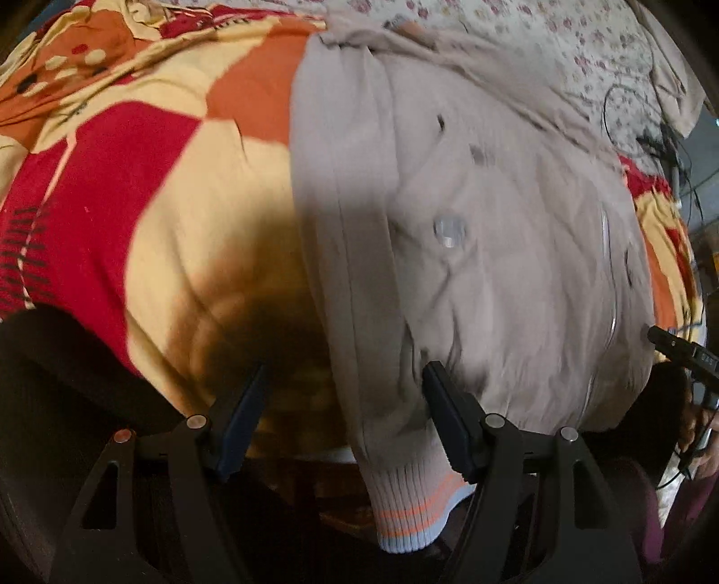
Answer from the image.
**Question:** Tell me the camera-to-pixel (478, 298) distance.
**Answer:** 124 mm

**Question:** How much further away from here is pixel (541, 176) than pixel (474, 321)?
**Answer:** 30 mm

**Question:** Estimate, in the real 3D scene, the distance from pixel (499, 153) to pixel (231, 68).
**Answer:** 207 mm

